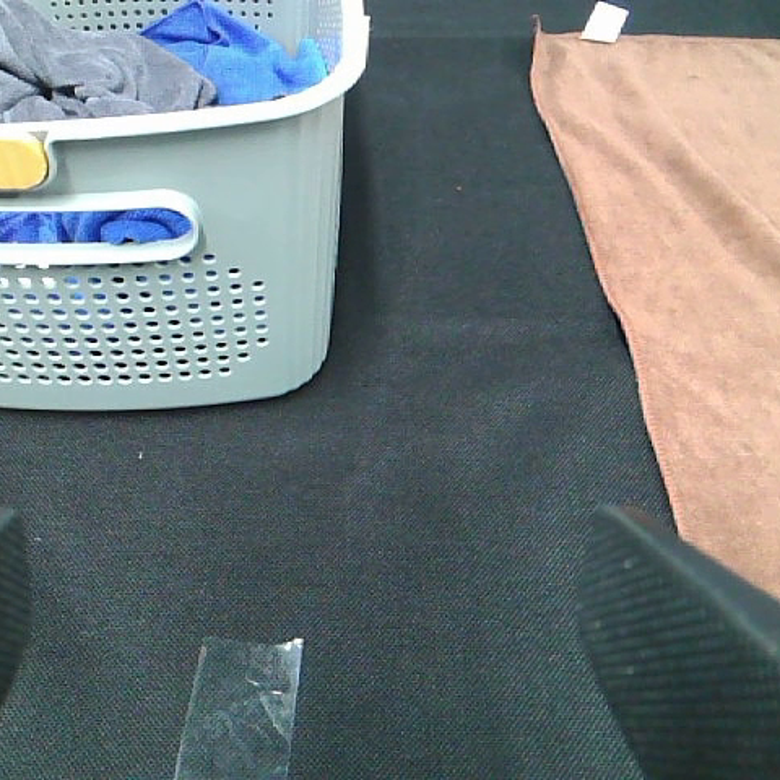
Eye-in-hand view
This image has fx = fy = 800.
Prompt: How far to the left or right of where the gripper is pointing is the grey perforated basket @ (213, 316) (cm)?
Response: 3.9cm to the left

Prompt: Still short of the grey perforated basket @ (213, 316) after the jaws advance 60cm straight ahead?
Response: No

